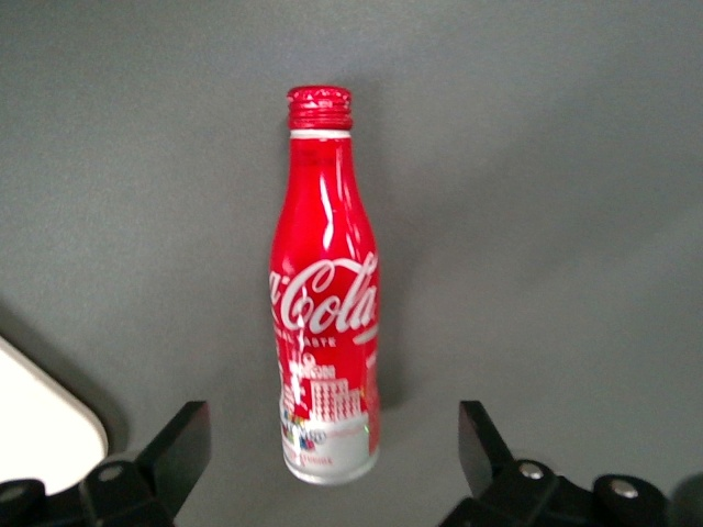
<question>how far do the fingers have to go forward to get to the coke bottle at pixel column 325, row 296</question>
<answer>About 28 mm</answer>
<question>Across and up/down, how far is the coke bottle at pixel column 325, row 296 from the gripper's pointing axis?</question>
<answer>3 mm to the left, 36 mm up</answer>
